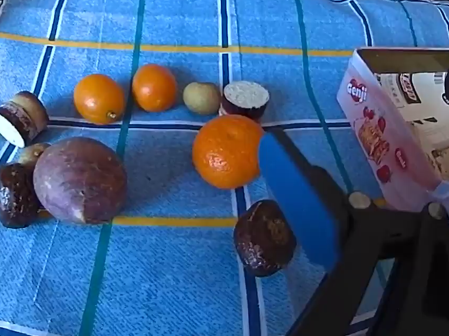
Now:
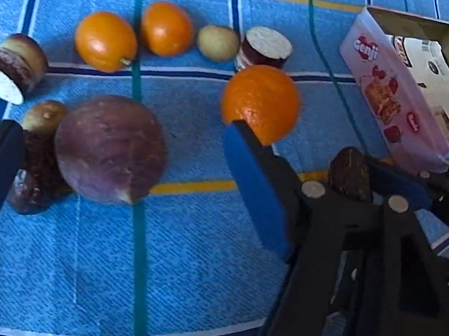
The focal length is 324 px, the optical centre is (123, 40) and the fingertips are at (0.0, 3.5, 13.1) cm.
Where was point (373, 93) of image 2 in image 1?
[365, 135]
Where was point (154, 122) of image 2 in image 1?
[112, 159]
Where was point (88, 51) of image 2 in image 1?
[82, 106]
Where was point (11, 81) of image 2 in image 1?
[14, 127]
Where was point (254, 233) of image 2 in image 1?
[209, 266]
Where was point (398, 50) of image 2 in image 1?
[403, 88]
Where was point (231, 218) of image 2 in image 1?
[188, 251]
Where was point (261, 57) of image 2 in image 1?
[235, 108]
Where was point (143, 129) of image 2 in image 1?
[98, 162]
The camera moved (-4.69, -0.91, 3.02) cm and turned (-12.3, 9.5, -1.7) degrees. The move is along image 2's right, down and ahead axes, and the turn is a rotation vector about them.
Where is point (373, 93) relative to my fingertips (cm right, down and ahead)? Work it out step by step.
Same point in image 1: (365, 135)
Lens distortion: too large to triangulate
Depth ~ 19.0 cm
Right of the camera ~ 19.1 cm
Down from the camera ~ 4.0 cm
Offset = (right, down, depth) - fingertips = (19.1, 4.0, 19.0) - (0.0, 3.5, 13.1) = (19.1, 0.5, 5.9) cm
Between the fingers? no
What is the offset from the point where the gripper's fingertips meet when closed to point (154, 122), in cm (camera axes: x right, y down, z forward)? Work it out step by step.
Same point in image 1: (112, 159)
Lens distortion: small
Corrected for the turn = (112, 159) rotated by (12.3, -9.5, 1.7) degrees = (57, 85)
Parallax in x = 57 - 154 = -97 px
Pixels from centre = 57 - 123 = -66 px
Depth = (focal length * move right - pixels from centre * move ahead) / parallax = (324 * (-4.69) - (-66) * 3.02) / (-97) = (-1519.56 - (-199.32)) / (-97) = -1320.24 / (-97) = 13.6 cm
Right of the camera = (x - centre x) * depth / focal length = (154 - 123) * 13.6 / 324 = 1.3 cm
Down from the camera = (y - centre y) * depth / focal length = (122 - 40) * 13.6 / 324 = 3.4 cm
Offset = (right, down, depth) - fingertips = (1.3, 3.4, 13.6) - (0.0, 3.5, 13.1) = (1.3, -0.1, 0.5) cm
Between the fingers? yes
